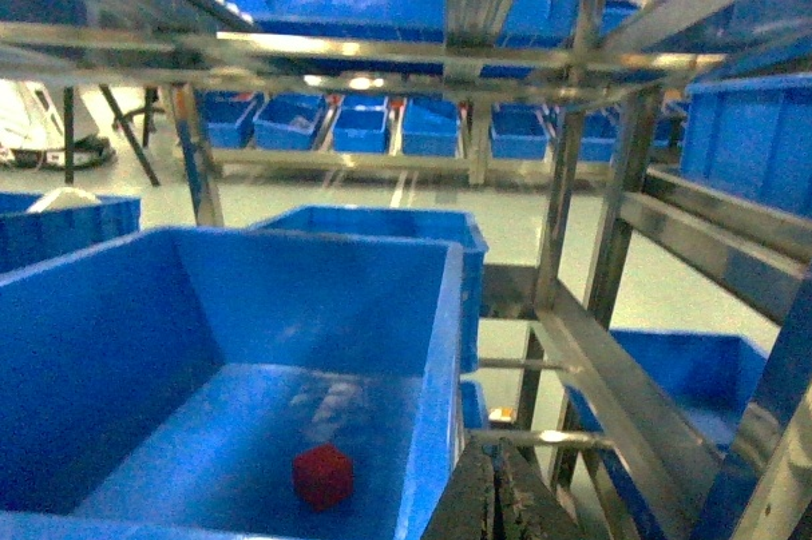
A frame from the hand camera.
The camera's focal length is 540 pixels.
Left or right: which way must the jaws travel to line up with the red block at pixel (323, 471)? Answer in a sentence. It's left for the red block at pixel (323, 471).
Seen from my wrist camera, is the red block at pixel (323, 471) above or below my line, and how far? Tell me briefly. 23.8 cm down relative to the gripper axis.
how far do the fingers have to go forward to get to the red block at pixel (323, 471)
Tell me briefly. The red block at pixel (323, 471): 23.4 cm.
